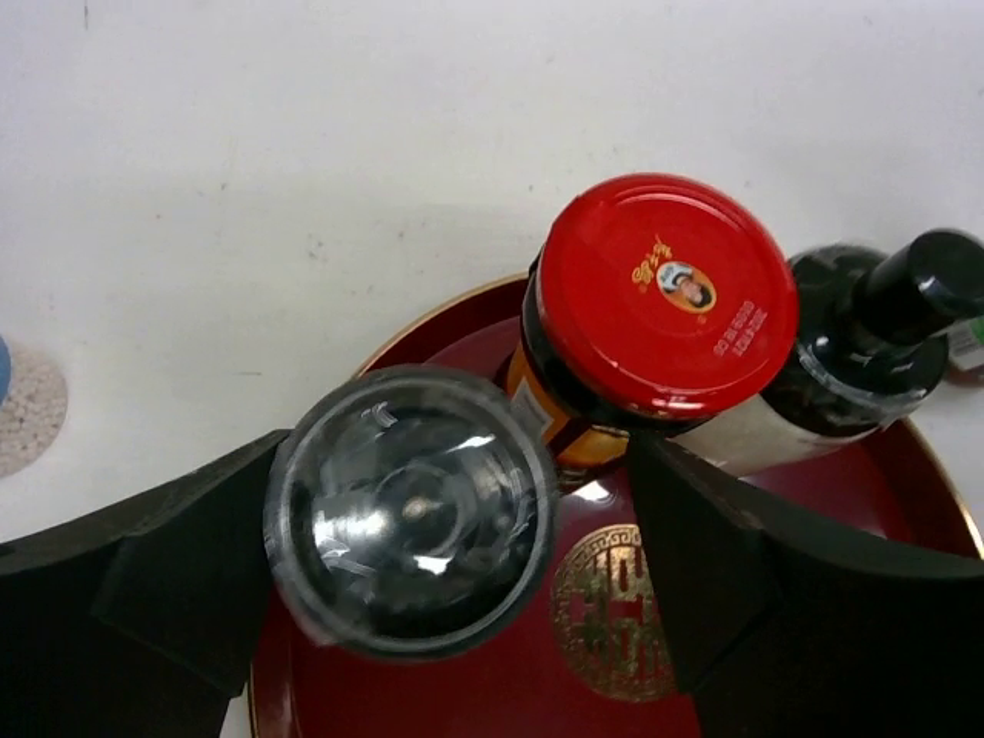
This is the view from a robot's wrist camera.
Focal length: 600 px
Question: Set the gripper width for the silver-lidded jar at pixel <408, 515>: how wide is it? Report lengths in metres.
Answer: 0.062 m

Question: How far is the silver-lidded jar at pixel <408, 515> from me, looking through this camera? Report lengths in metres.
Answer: 0.123 m

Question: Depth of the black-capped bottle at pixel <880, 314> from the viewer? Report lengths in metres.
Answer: 0.158 m

